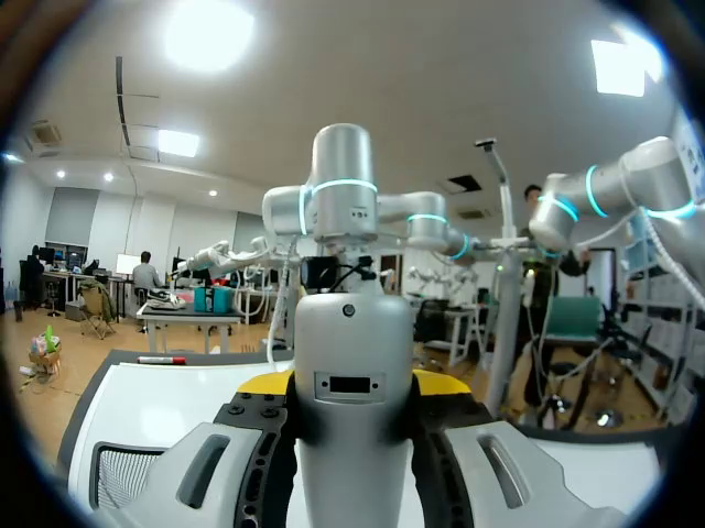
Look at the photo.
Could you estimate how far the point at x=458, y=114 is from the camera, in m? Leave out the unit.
1.685

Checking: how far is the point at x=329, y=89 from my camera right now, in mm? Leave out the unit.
1580

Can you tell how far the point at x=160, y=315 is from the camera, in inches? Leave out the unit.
37.0

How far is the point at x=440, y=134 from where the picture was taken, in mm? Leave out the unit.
2064

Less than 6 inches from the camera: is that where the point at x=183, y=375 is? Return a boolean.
false

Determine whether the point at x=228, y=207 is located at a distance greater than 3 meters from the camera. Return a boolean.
true

